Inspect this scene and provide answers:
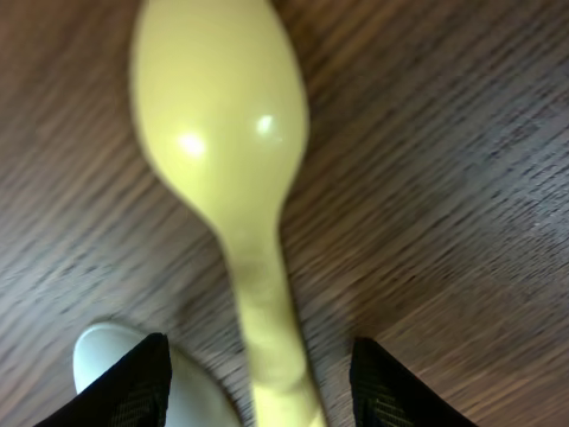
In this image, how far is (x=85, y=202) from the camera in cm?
9.5

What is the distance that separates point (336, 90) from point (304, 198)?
0.083 feet

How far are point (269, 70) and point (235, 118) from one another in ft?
0.04

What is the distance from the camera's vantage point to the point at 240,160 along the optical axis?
0.08 m

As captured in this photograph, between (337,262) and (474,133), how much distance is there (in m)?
0.04

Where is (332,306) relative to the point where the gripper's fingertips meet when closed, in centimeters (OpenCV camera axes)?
(1.9, -1.0, 0.7)

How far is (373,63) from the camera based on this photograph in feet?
0.28

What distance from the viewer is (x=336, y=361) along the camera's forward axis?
106 mm

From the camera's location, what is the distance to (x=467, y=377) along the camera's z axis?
107 millimetres

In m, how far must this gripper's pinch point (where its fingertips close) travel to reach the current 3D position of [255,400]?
0.02

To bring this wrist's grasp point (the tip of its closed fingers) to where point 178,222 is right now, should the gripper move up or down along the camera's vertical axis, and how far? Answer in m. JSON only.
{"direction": "up", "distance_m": 0.032}

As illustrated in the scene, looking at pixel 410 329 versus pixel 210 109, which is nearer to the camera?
pixel 210 109

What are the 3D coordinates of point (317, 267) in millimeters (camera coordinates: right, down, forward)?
(8, 14, 99)

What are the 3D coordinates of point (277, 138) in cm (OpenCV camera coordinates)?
(-0.1, -1.6, 8.0)

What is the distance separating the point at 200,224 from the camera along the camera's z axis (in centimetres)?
9.7

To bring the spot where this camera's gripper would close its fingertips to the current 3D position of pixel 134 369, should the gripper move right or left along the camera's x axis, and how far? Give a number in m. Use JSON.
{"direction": "left", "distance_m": 0.022}

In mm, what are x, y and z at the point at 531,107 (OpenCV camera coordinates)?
(54, -23, 88)

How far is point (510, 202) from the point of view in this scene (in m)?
0.10

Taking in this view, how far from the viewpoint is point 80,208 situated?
9.6 cm

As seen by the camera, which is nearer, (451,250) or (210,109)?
(210,109)

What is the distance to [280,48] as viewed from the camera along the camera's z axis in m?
0.08

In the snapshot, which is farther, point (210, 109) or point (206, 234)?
point (206, 234)

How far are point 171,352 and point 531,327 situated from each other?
95 mm

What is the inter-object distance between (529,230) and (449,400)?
5.1 cm

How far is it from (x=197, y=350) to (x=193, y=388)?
0.034 ft
